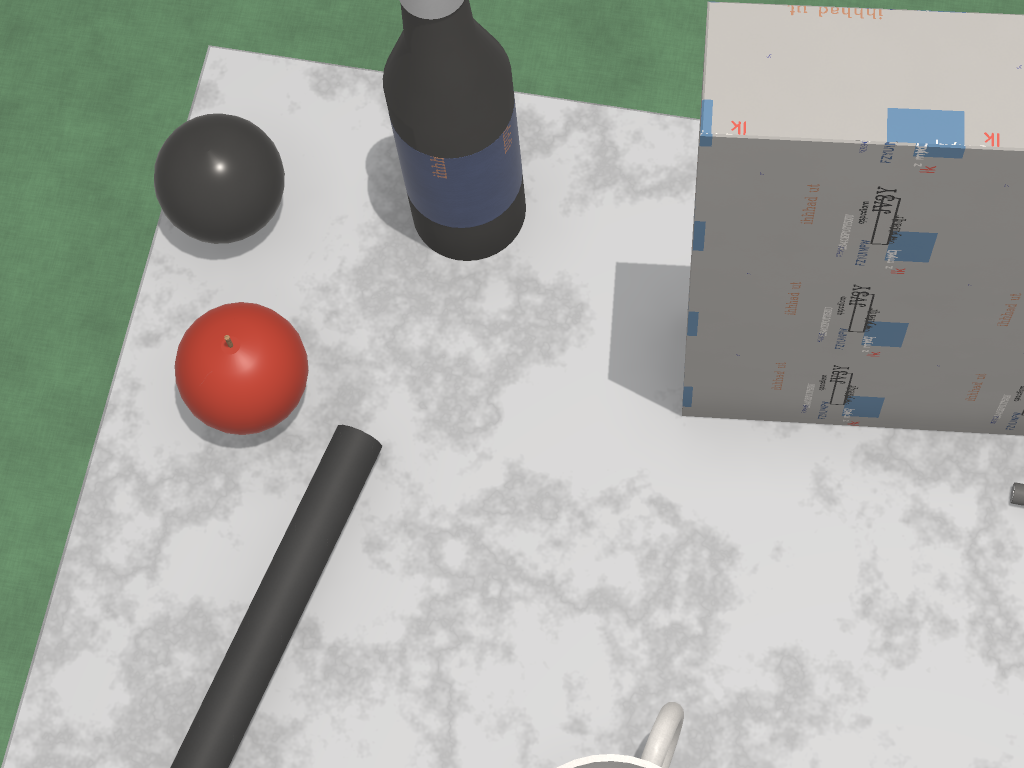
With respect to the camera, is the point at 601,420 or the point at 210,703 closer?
the point at 210,703

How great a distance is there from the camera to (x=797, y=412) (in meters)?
1.014

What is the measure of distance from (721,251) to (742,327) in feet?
0.263

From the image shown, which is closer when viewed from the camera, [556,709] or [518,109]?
[556,709]

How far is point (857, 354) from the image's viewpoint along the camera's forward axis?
93.9cm

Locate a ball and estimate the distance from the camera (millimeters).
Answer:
(219, 178), 1025 millimeters

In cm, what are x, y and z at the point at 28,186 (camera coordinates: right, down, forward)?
(-47.7, -19.5, 203.0)

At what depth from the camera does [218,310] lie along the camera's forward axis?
1.011 metres

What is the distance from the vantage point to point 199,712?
3.184ft

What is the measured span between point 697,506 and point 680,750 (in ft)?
0.398

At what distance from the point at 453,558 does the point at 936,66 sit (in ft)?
1.224

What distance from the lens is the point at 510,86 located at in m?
0.949

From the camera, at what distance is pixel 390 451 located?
103.5 cm

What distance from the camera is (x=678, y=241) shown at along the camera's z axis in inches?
42.04

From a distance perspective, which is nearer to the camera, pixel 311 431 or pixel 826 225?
pixel 826 225

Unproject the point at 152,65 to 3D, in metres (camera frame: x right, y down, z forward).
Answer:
(-0.362, -0.320, 2.073)

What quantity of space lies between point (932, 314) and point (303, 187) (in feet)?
1.189

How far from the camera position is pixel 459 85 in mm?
921
